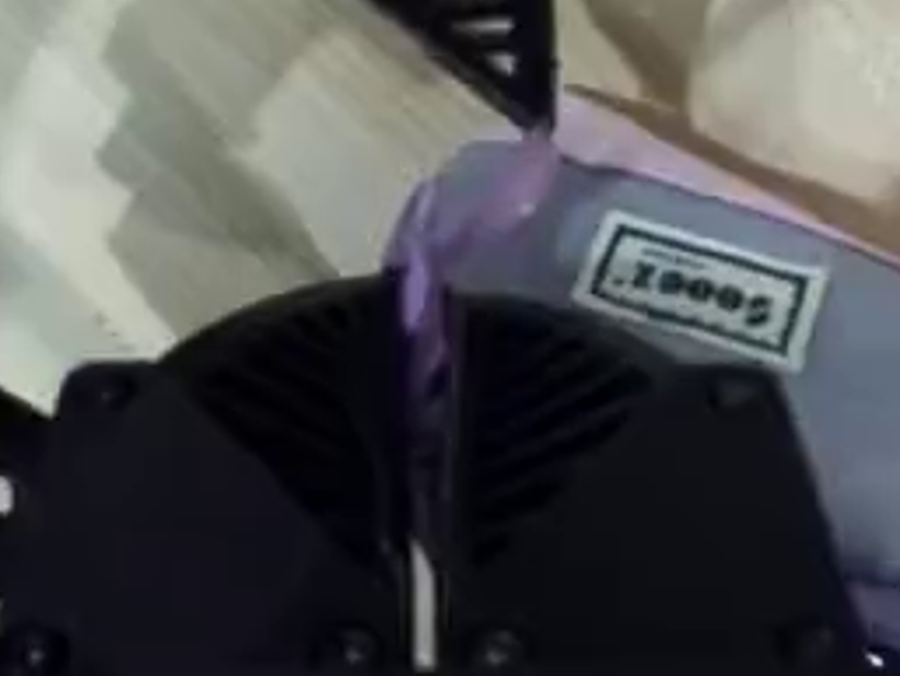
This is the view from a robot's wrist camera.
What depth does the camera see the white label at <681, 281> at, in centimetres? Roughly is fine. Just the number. 21
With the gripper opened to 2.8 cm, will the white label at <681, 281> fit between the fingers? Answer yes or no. yes
